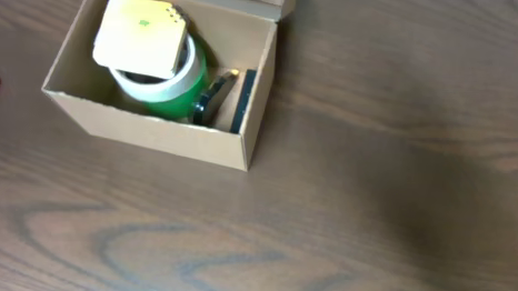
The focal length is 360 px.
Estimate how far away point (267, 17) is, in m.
0.367
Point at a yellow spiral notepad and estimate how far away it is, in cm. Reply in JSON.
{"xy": [138, 46], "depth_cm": 35.6}
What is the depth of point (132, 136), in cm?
39.1
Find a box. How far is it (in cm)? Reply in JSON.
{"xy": [231, 19], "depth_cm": 37.8}
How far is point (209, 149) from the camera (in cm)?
37.7
